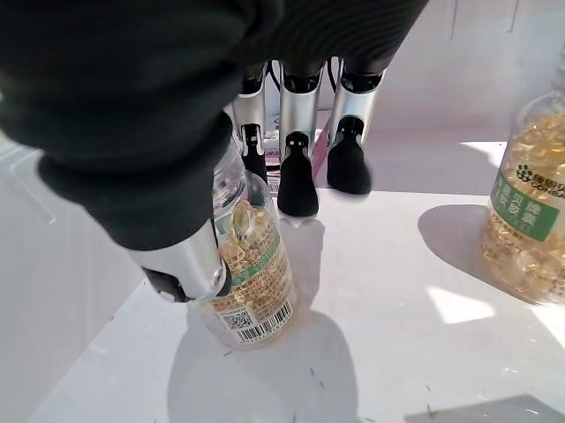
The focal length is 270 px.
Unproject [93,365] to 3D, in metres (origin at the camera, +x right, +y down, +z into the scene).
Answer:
(-0.117, 0.096, 0.172)

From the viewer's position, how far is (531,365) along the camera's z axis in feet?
0.365

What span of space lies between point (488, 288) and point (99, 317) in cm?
23.8

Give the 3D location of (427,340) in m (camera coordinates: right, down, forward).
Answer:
(0.071, 0.060, 0.129)

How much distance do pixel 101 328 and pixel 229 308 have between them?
13.0 centimetres

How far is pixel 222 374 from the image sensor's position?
0.473ft

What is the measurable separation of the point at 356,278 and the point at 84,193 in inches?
5.91

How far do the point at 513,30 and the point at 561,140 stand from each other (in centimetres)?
19.1

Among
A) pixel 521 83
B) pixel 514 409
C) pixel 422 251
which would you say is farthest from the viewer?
pixel 521 83

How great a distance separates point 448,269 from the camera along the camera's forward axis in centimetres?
15.3

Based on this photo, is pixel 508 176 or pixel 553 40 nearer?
pixel 508 176

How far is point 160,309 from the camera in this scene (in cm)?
19.0

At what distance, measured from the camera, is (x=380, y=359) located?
12.8 centimetres

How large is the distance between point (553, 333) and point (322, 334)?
101mm

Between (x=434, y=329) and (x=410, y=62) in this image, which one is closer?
(x=434, y=329)

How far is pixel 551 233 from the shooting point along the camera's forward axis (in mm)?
108

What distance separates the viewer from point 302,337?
14.6 cm

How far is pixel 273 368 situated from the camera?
0.139 metres

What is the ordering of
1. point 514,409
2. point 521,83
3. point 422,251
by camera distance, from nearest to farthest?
1. point 514,409
2. point 422,251
3. point 521,83

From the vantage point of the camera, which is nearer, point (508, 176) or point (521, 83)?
point (508, 176)

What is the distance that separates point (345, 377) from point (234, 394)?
5.5 centimetres

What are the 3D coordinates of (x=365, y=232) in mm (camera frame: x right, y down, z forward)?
(61, 13, 189)

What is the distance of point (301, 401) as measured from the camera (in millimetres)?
124
